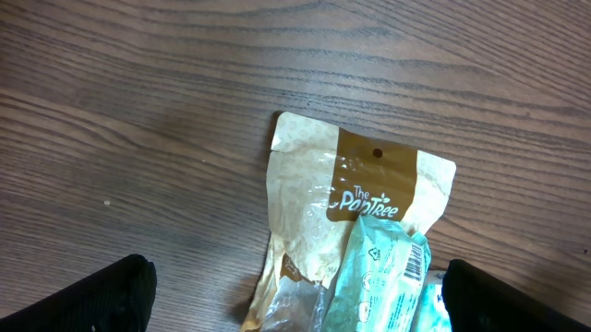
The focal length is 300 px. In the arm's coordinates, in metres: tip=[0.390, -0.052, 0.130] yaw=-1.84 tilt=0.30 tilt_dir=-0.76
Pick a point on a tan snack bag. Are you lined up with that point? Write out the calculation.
Tan snack bag: at (343, 175)
Where the gripper would land: (271, 187)
Offset right in the picture ≈ 0.048 m
Offset up in the picture ≈ 0.008 m
Picture right, in the arm's axes = (cos(yaw), sin(yaw)) = (cos(-1.84), sin(-1.84)) = (-0.266, -0.964)
Picture up, in the arm's axes = (-sin(yaw), cos(yaw)) = (0.964, -0.266)
Move = offset right × picture right + offset up × picture up = 0.048 × (-0.266, -0.964) + 0.008 × (0.964, -0.266) = (-0.005, -0.048) m
Goal = tip + move = (0.390, -0.052) + (-0.005, -0.048) = (0.385, -0.100) m
Length of the move = √((-0.005)² + (-0.048)²) = 0.048 m
Lined up (within 0.02 m)? 0.048 ≥ 0.02, so no
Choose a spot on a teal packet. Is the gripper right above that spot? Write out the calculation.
Teal packet: at (384, 266)
Where the gripper would land: (271, 187)
Offset right in the picture ≈ 0.073 m
Offset up in the picture ≈ -0.051 m
Picture right, in the arm's axes = (cos(yaw), sin(yaw)) = (cos(-1.84), sin(-1.84)) = (-0.266, -0.964)
Picture up, in the arm's axes = (-sin(yaw), cos(yaw)) = (0.964, -0.266)
Move = offset right × picture right + offset up × picture up = 0.073 × (-0.266, -0.964) + (-0.051) × (0.964, -0.266) = (-0.069, -0.057) m
Goal = tip + move = (0.390, -0.052) + (-0.069, -0.057) = (0.321, -0.109) m
Length of the move = √((-0.069)² + (-0.057)²) = 0.089 m
Lined up (within 0.02 m)? 0.089 ≥ 0.02, so no
